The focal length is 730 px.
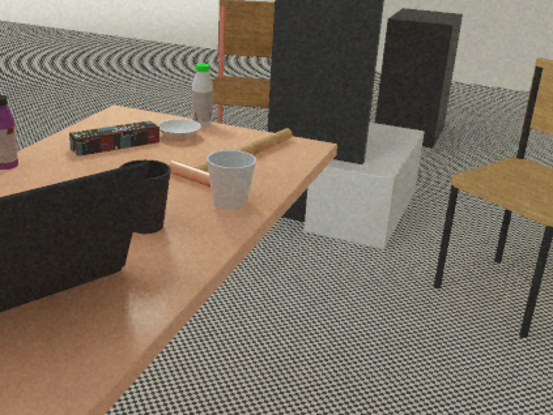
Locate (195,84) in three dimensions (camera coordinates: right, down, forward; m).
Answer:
(-0.187, -0.286, 1.671)

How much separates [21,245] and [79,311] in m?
0.135

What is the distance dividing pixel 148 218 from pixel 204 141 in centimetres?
46.9

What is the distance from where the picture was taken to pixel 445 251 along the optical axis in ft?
9.123

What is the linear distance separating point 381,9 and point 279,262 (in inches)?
42.10

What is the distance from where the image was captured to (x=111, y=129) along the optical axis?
1550 mm

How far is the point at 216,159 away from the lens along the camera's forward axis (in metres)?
1.332

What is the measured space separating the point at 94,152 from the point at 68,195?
2.108 ft

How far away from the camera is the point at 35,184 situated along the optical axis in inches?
53.55

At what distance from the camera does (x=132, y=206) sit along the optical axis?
1.001 m

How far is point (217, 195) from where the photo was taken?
1302 millimetres

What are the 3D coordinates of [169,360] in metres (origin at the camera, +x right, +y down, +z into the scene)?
(-0.345, 0.495, 2.327)

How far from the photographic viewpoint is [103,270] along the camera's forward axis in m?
1.062

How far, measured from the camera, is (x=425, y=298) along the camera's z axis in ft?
9.137

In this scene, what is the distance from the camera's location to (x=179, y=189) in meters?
1.379

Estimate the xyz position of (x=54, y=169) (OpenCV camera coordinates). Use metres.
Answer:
(-0.447, -0.078, 1.434)
